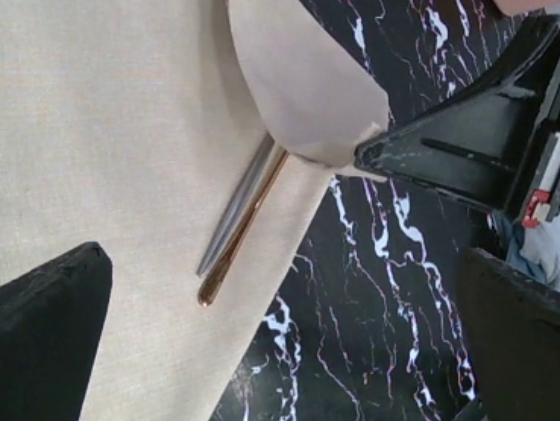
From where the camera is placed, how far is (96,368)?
0.338 meters

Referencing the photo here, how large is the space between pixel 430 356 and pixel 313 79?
0.267 m

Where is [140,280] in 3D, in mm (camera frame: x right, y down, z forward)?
(-84, 41, 359)

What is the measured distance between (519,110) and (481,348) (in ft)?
0.624

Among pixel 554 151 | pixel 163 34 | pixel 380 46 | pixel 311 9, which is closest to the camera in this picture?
pixel 554 151

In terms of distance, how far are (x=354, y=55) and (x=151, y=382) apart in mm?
312

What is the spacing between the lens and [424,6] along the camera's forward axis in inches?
22.83

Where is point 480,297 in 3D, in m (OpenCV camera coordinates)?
(0.045, 0.019, 0.131)

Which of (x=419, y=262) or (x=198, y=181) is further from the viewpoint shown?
(x=419, y=262)

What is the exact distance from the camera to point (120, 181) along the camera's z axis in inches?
14.04

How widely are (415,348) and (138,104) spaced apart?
0.316 metres

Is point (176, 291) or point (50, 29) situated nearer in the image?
point (50, 29)

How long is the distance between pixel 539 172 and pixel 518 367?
0.191 metres

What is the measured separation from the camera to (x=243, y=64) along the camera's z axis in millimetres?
409

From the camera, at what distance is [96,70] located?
0.353m

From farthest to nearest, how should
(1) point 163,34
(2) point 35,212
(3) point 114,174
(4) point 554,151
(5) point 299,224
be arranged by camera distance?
(5) point 299,224
(1) point 163,34
(3) point 114,174
(2) point 35,212
(4) point 554,151

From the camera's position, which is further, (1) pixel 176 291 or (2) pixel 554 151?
(1) pixel 176 291

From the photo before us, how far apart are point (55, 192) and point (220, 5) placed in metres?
0.180

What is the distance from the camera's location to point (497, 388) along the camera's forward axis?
12.1 centimetres

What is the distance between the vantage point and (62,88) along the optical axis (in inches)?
13.34

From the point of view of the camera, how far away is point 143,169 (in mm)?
367

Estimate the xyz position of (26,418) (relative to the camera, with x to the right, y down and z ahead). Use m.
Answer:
(-0.043, 0.035, 0.103)

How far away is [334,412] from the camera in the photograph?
0.452 metres
